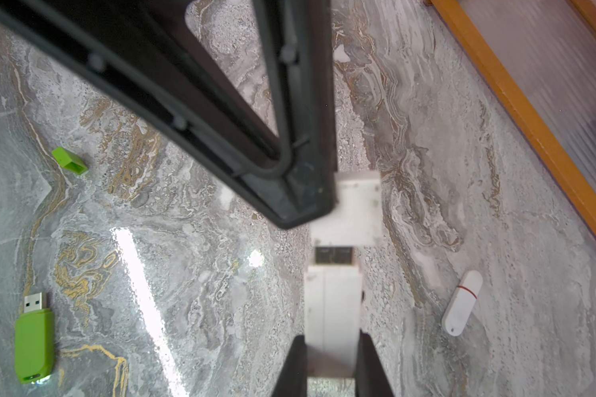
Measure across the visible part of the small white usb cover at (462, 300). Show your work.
True size ~ 5.9 cm
Opposite edges: (448, 333), (476, 270)
Size in the image = sqrt((476 - 448)**2 + (333 - 270)**2) = 69 px
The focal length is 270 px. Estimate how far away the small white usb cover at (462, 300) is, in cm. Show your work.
Distance from the camera = focal length * true size / size in the image = 270 * 5.9 / 69 = 23.1 cm
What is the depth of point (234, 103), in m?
0.067
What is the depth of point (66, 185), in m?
0.223
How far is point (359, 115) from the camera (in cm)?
27.5
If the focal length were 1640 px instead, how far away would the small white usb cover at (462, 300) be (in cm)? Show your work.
Distance from the camera = focal length * true size / size in the image = 1640 * 5.9 / 69 = 140.2 cm
